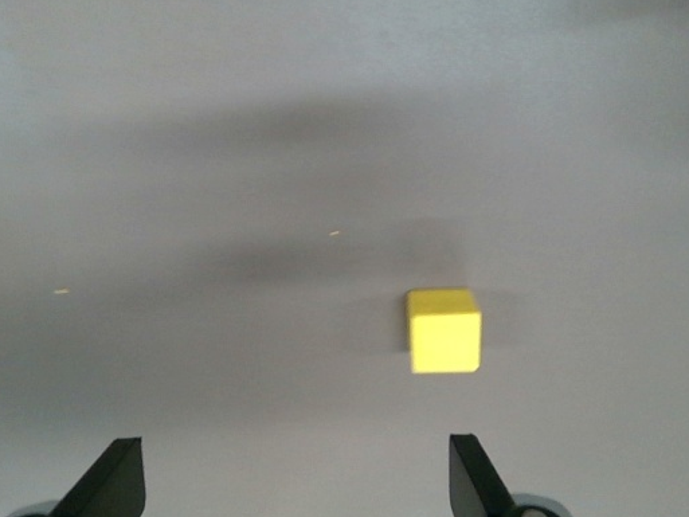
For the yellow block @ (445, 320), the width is 5 centimetres.
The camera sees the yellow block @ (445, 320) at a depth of 39 centimetres.
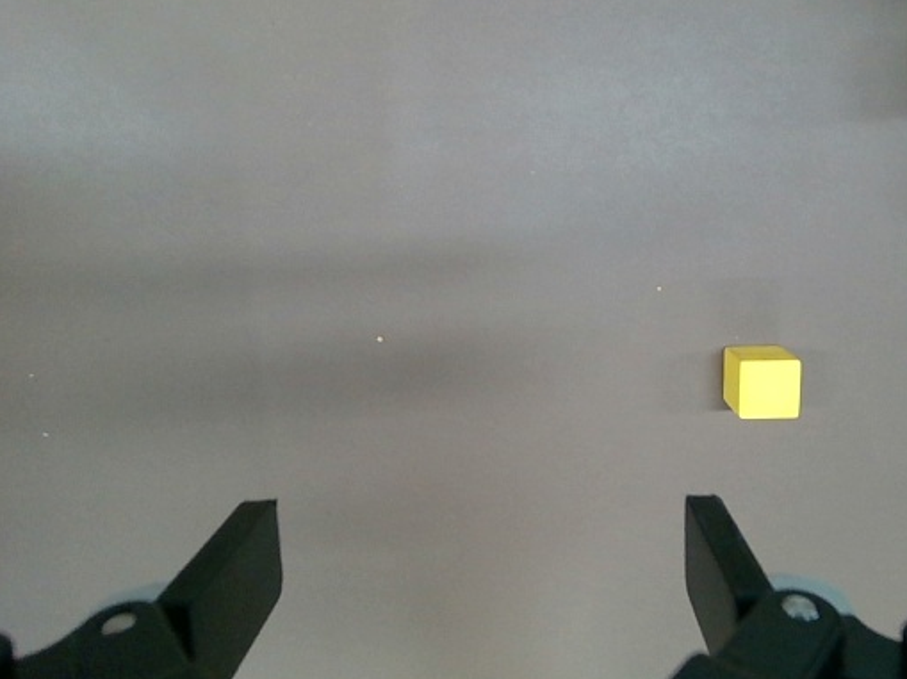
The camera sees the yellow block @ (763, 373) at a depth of 56 centimetres.
